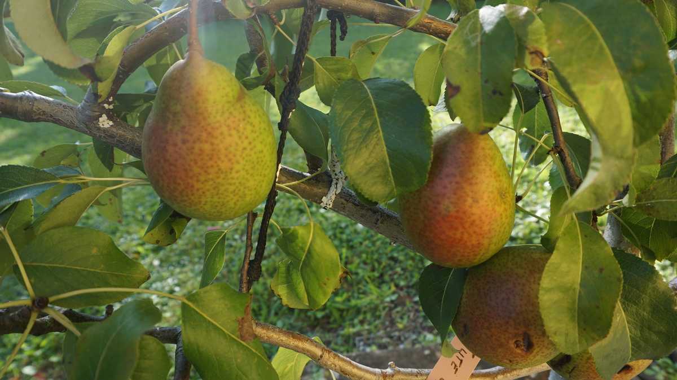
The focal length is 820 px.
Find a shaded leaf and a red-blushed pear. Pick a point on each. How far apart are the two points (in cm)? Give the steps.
Shaded leaf: pixel (79, 266), depth ~ 47.1 cm
Red-blushed pear: pixel (460, 201), depth ~ 46.9 cm
Gap in the image plane ~ 22.1 cm
Depth gap = 47.1 - 46.9 = 0.2 cm
Straight-line distance = sqrt(gap in the image plane**2 + depth gap**2) = sqrt(22.1**2 + 0.2**2) = 22.1 cm
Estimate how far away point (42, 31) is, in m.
0.43
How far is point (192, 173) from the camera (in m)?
0.42
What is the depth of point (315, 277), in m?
0.50
